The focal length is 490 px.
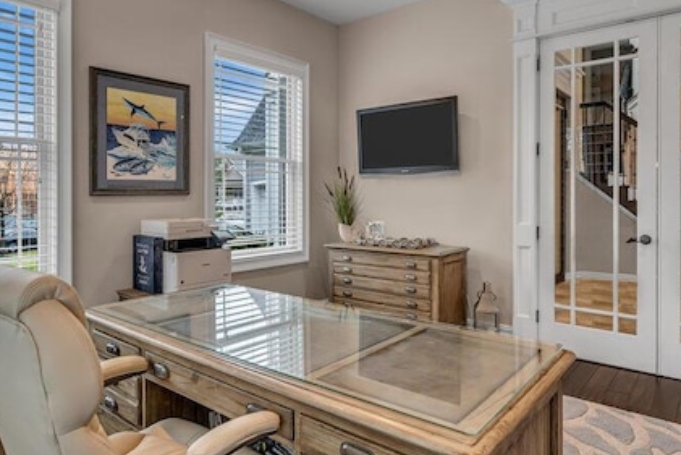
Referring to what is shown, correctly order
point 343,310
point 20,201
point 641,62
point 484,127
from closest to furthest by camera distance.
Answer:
point 343,310
point 20,201
point 641,62
point 484,127

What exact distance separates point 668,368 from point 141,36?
4.40 meters

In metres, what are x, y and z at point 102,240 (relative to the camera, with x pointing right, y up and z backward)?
(-1.63, -0.08, -3.26)

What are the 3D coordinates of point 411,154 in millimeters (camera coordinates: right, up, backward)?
(659, 694, -4569)

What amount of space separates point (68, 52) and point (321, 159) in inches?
102

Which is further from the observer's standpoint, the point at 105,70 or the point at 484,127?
the point at 484,127

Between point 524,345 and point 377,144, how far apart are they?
3389 mm

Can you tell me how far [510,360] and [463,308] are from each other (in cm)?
295

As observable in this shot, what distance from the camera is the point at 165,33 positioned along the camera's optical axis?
11.6ft

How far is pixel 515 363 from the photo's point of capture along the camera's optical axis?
1.46 meters

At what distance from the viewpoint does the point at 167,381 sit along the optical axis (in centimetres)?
165

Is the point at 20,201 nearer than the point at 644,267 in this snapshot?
Yes

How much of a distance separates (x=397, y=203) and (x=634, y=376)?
233cm

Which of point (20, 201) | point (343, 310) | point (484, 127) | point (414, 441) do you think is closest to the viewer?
point (414, 441)

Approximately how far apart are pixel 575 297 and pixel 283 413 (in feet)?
10.6

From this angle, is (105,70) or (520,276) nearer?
(105,70)

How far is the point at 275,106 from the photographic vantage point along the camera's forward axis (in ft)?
15.1

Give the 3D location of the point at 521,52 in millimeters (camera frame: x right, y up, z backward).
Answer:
(1461, 1426, -3942)

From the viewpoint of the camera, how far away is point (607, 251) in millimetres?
3745

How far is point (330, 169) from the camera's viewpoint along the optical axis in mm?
5131

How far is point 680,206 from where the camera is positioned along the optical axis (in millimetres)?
3456

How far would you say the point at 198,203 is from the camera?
387 centimetres

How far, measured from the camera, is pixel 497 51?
13.5 feet
